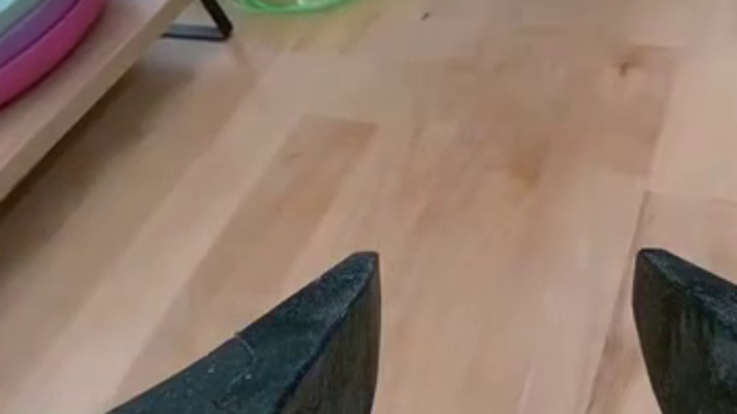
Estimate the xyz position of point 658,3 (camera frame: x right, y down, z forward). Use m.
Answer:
(0.160, -0.113, 0.351)

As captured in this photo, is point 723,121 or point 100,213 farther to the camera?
point 100,213

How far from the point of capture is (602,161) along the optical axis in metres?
0.294

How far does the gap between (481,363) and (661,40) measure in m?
0.199

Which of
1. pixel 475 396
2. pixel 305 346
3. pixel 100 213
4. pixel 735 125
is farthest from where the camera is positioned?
pixel 100 213

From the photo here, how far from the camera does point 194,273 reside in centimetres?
32.4

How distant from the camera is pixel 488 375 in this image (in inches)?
9.72

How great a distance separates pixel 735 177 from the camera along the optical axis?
0.267 m

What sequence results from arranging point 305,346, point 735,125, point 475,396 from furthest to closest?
1. point 735,125
2. point 475,396
3. point 305,346

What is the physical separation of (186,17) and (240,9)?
4.0cm

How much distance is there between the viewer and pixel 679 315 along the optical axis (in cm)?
8.5

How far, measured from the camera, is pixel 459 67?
364 mm

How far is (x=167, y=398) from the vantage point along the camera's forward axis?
6.5 cm

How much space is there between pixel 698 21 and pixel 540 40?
0.274ft

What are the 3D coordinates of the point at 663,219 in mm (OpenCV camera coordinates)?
(121, 5, 265)

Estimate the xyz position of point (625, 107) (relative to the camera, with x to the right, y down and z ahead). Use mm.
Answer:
(124, -48, 310)

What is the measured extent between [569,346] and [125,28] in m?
0.304

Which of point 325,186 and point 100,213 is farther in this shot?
point 100,213

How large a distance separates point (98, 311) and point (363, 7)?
0.236 m

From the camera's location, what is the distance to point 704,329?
0.079 metres

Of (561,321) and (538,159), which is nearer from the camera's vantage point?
(561,321)

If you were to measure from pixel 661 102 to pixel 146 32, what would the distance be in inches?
11.27

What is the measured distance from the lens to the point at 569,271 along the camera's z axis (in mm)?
264
